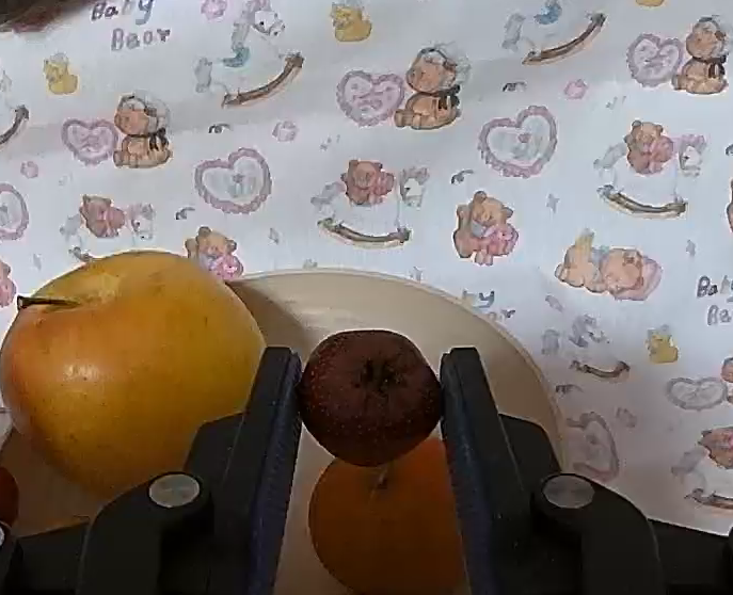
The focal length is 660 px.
Q1. Tell me how far into the scene the spot at [687, 158] sits, measured from the camera. Measure in centimeters. Round it.
A1. Its depth is about 27 cm.

Q2. Let me know the depth of the spot at [468, 248]. Measure in centimeters. Round it.
A2. Approximately 31 cm.

Q3. What's the distance from my viewpoint to the spot at [218, 357]? Measure in centimeters. Round it.
A3. Looks like 19 cm.

Q4. How far from the camera would you say the spot at [19, 181] is? Measure in centimeters. Round it.
A4. The depth is 29 cm.

Q5. Who is nearer to the camera, the spot at [672, 373] or the spot at [206, 250]?
A5. The closer one is the spot at [672, 373].

Q6. How much distance lies between the spot at [218, 357] and the spot at [672, 373], point to point? Measure in centimeters. Round it.
A6. 19 cm or so.

